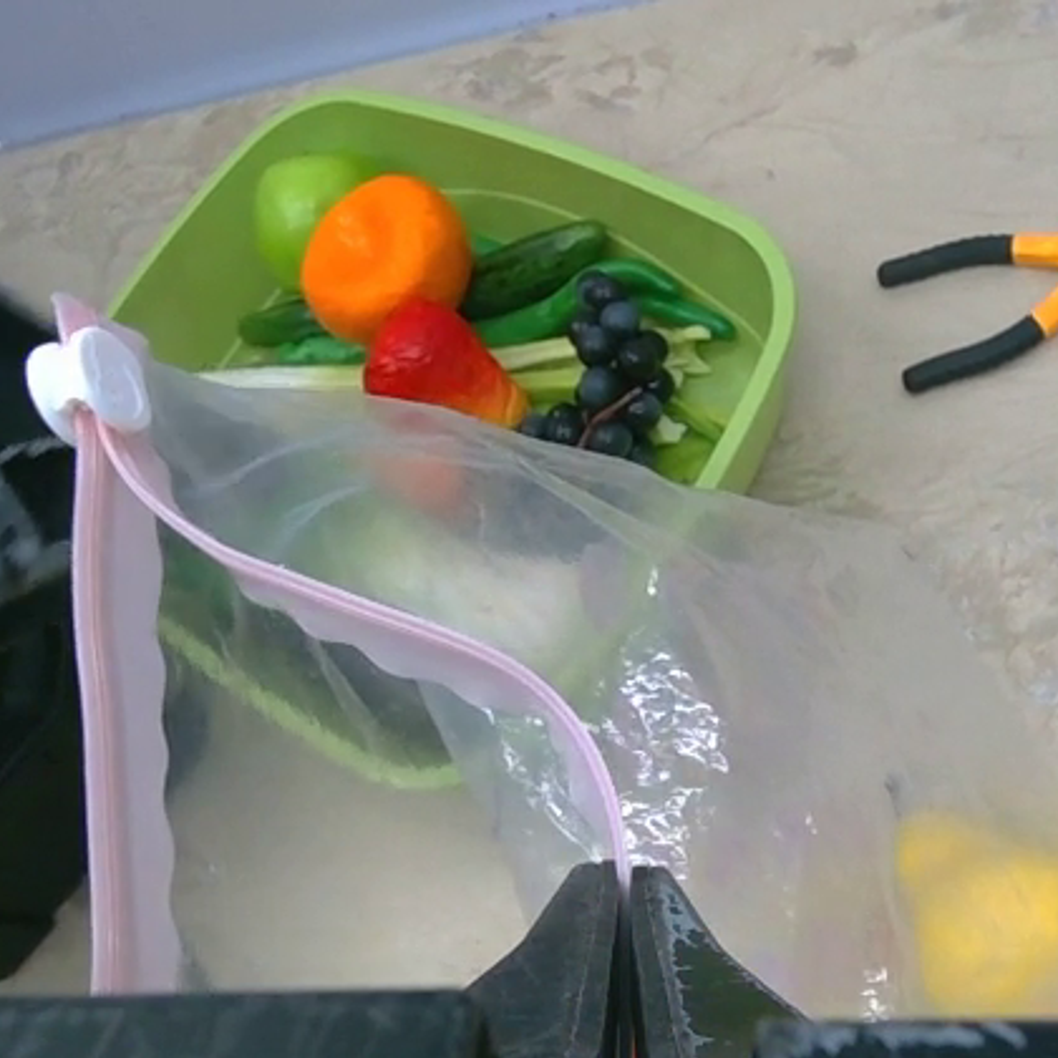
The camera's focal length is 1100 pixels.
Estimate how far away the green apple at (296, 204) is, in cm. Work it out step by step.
True size ≈ 6.2 cm
Opposite edges: (263, 254), (331, 154)
Size in the image = √((331 − 263)² + (254 − 154)²) = 121 px
Distance = focal length × true size / size in the image = 1100 × 6.2 / 121 = 56.4 cm
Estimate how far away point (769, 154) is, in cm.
56.1
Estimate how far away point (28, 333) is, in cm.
23.5
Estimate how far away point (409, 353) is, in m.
0.48
